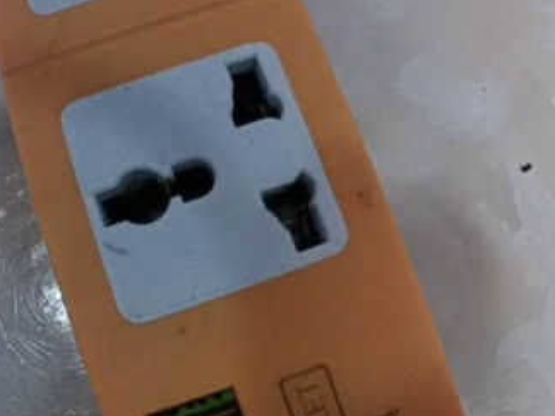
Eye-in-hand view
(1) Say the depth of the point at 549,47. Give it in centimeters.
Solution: 12.8 cm.
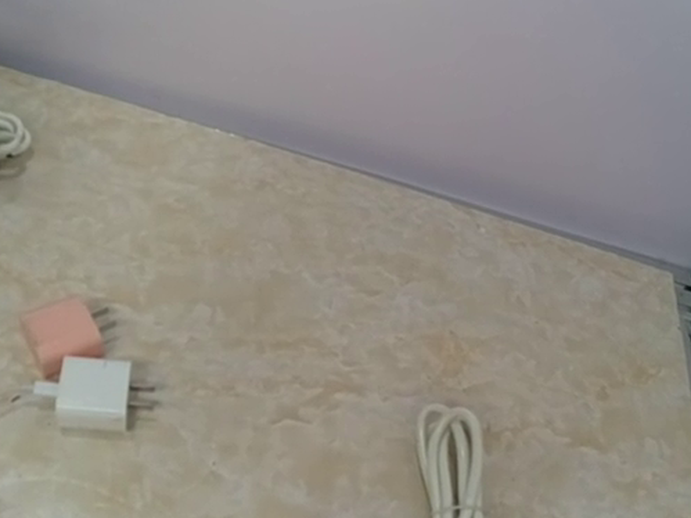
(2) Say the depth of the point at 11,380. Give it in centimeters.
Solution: 42.7 cm.
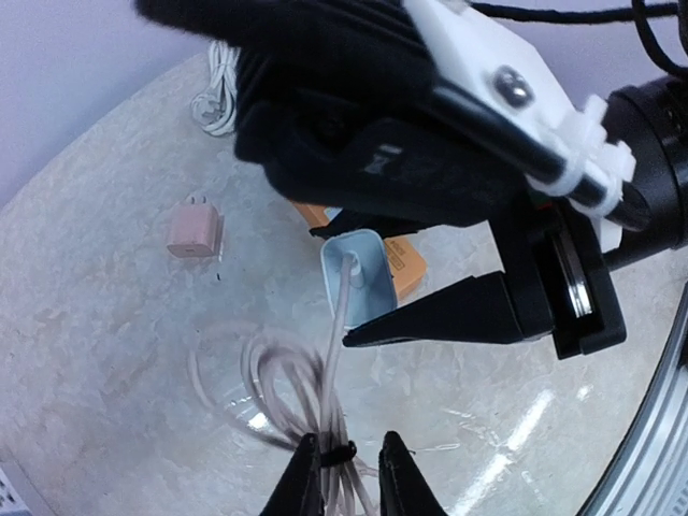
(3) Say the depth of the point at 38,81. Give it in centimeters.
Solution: 32.0 cm.
